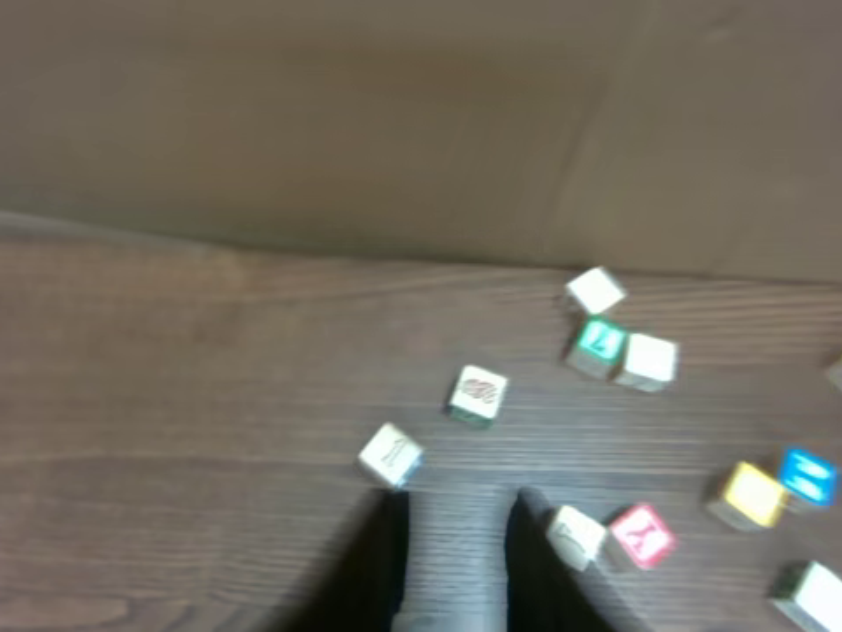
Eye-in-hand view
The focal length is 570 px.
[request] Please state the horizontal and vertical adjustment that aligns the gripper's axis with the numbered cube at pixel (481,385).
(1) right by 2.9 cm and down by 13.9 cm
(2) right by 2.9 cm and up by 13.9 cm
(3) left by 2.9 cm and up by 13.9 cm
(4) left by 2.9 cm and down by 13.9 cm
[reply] 1
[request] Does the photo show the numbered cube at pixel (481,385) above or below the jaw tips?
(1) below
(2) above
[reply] 2
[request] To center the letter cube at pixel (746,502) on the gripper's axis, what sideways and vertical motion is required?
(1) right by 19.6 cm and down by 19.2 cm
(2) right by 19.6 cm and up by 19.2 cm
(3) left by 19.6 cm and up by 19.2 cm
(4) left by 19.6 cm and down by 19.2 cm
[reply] 1
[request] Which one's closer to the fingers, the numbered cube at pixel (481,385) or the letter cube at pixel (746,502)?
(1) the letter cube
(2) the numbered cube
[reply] 2
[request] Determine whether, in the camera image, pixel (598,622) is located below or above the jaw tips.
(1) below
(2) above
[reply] 1
